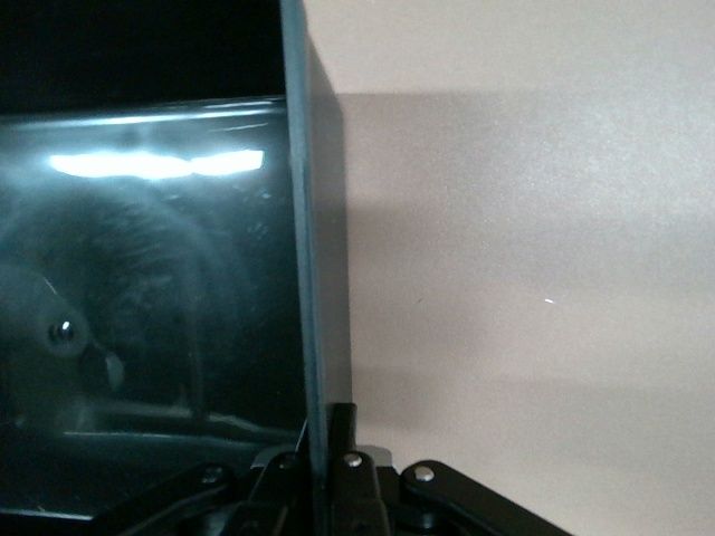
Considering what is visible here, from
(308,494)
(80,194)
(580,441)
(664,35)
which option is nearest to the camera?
(308,494)

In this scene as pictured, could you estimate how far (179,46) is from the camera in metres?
0.144

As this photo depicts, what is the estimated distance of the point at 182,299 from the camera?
215mm

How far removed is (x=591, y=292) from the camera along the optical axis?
18.4cm

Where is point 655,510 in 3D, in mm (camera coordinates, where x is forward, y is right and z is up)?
(194, 133, -109)

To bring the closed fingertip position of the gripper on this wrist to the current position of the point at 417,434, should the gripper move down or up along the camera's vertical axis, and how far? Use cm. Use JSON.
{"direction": "down", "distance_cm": 2.0}

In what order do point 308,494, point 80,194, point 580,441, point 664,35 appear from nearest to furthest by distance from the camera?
point 308,494, point 664,35, point 580,441, point 80,194

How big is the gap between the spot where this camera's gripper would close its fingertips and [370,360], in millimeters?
47

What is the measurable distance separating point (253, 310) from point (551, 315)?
0.137m

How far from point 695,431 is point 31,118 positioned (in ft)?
1.120

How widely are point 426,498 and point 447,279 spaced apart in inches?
4.22

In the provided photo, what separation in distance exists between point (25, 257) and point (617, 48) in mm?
294

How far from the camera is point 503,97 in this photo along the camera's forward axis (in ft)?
0.581

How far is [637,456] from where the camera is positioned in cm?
19.1

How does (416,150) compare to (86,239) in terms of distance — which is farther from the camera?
(86,239)

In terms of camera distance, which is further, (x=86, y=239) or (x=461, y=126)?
(x=86, y=239)

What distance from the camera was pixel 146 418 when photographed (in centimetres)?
22.8

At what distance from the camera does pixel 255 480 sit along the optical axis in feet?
0.385

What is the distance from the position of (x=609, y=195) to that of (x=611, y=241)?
19 millimetres

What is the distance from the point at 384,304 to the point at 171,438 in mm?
136

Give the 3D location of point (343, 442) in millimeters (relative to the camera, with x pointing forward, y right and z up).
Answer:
(130, -5, -52)

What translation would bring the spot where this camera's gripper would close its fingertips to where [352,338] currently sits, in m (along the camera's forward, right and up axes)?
(0.041, 0.007, 0.027)

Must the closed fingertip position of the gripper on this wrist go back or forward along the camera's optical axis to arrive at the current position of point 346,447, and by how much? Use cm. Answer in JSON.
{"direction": "back", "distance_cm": 3.7}

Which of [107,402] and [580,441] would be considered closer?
[580,441]

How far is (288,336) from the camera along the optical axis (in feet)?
0.683

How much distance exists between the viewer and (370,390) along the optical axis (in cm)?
20.7

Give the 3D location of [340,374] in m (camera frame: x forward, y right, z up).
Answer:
(0.176, -0.008, -0.043)
